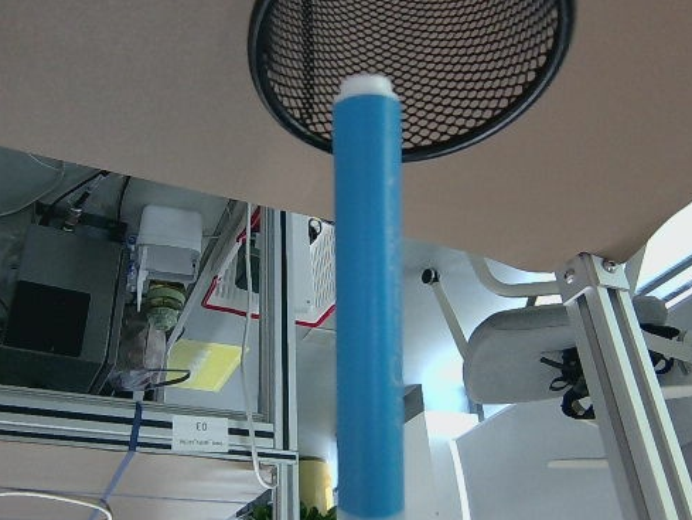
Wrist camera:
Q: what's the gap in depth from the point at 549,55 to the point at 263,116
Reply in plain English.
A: 143 mm, approximately.
